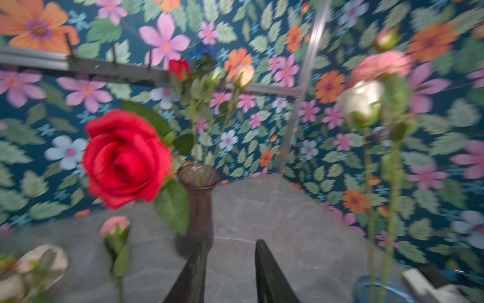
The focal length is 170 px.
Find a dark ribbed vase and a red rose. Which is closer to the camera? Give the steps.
Dark ribbed vase: pixel (199, 178), depth ≈ 39.7 cm
Red rose: pixel (126, 160), depth ≈ 11.6 cm
Compare the depths: 11.6 < 39.7
Closer to the camera: red rose
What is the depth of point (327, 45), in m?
0.694
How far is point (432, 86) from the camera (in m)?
0.475
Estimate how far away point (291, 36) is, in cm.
67.0
